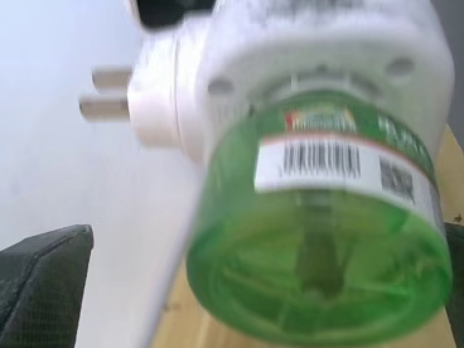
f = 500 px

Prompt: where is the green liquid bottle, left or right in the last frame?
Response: Right.

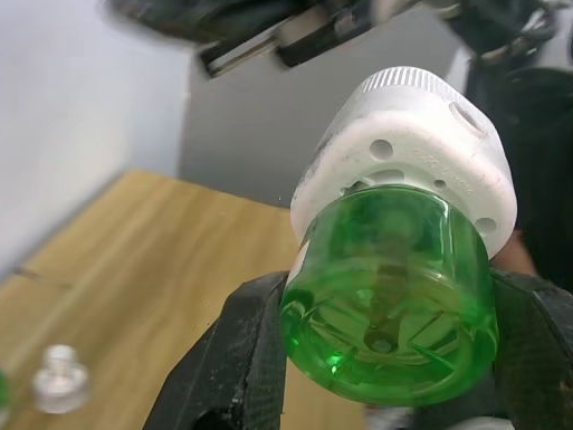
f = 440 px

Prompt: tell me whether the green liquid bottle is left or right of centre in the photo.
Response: Right.

